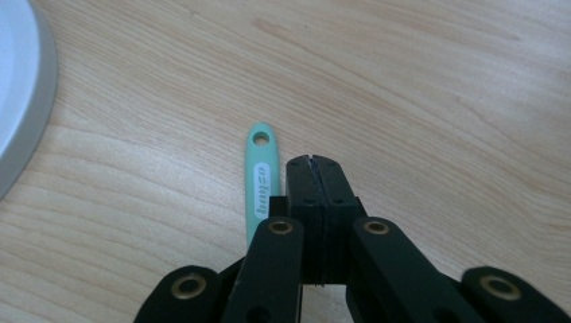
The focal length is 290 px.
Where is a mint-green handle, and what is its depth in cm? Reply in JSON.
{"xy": [261, 176], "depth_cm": 12.8}
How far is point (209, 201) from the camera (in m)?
0.128
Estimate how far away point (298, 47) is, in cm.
16.0
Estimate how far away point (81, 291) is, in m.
0.113
